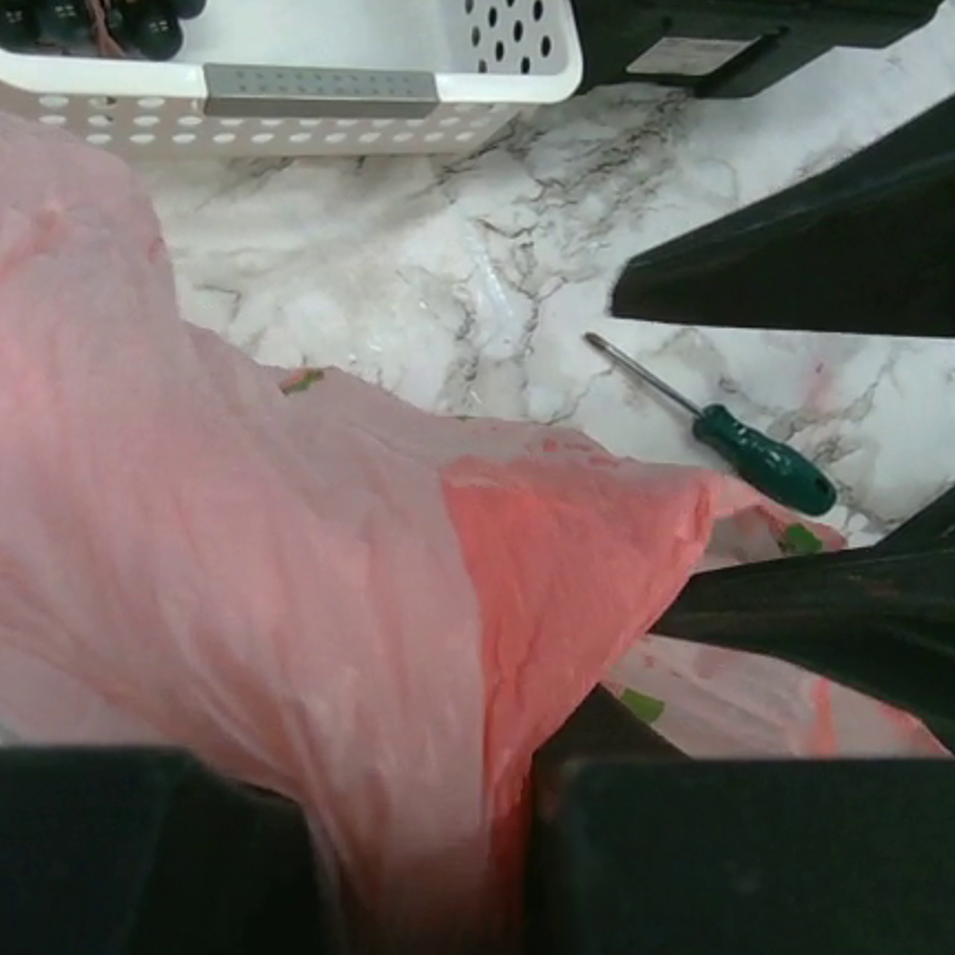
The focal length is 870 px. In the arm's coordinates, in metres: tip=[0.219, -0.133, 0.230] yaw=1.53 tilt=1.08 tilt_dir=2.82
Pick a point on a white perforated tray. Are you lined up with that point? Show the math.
White perforated tray: at (247, 85)
Spot straight below the gripper: (249, 614)
Offset right in the image: about -0.024 m
Offset up in the image: about 0.165 m
Image right, in the arm's axes = (cos(yaw), sin(yaw)) = (cos(1.53), sin(1.53)) = (0.041, 0.999)
Image up, in the arm's axes = (-sin(yaw), cos(yaw)) = (-0.999, 0.041)
Move = offset right * image right + offset up * image up = -0.024 * (0.041, 0.999) + 0.165 * (-0.999, 0.041) = (-0.166, -0.017) m
Goal = tip + move = (0.219, -0.133) + (-0.166, -0.017) = (0.053, -0.150) m
Length of the move = sqrt((-0.166)^2 + (-0.017)^2) = 0.167 m
Lined up (within 0.02 m)? 0.167 >= 0.02, so no
